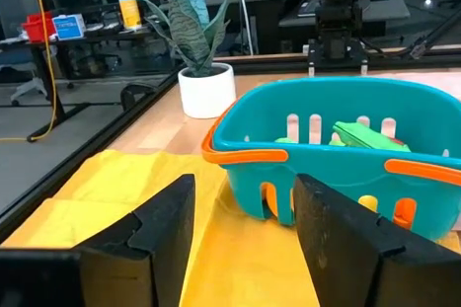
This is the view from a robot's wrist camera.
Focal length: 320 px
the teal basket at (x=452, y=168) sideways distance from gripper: Right by 6 inches.
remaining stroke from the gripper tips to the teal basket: 4 inches.
